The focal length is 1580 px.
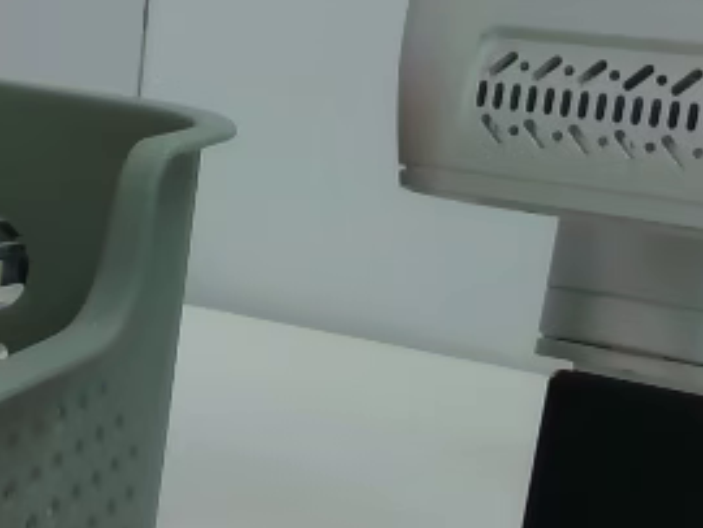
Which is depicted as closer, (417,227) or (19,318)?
(19,318)

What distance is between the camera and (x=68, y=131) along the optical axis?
1.340 feet

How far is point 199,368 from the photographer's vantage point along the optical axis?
2.823ft

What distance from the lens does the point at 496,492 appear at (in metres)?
0.725

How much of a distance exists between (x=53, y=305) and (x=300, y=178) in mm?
547

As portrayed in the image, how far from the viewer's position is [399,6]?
36.29 inches

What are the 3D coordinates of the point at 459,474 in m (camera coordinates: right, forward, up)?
(0.049, 0.744, -0.097)

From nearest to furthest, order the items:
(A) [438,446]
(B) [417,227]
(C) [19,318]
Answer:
(C) [19,318]
(A) [438,446]
(B) [417,227]

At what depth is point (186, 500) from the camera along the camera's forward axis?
672mm

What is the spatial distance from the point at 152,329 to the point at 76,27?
55.9 centimetres

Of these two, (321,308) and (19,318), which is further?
(321,308)

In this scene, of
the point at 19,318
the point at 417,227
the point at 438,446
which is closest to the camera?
the point at 19,318

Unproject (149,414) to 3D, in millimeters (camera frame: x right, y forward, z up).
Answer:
(-47, 370, -36)

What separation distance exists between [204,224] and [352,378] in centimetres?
17.1

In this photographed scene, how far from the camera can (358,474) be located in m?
0.728

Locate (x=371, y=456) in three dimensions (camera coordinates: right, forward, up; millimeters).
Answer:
(9, 754, -91)

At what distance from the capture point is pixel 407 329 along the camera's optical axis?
954mm

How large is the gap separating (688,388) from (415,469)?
0.429 meters

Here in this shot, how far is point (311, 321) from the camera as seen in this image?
975 mm

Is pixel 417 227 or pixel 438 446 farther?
pixel 417 227

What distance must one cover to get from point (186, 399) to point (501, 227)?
22.4 cm

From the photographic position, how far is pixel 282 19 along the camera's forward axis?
0.948m
